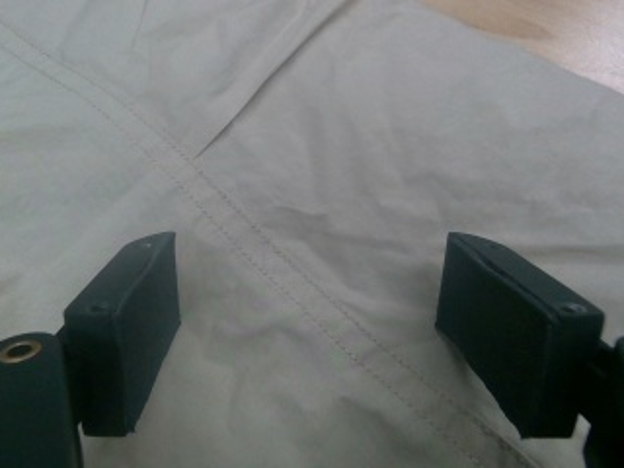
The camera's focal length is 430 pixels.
The surface at column 365, row 174 or the surface at column 143, row 22: which one is farther away from the camera?
(a) the surface at column 143, row 22
(b) the surface at column 365, row 174
a
The surface at column 147, row 342 or the surface at column 392, row 260, farther from camera?
(a) the surface at column 392, row 260
(b) the surface at column 147, row 342
a
camera to the surface at column 199, row 346 distance pls
(a) 44 mm
(b) 91 mm
b
70 mm — is the surface at column 381, row 379 closer than that to the camera?
(a) Yes
(b) No
b
Is distance camera to the surface at column 47, row 312 smaller than 50 mm?
(a) Yes
(b) No
b
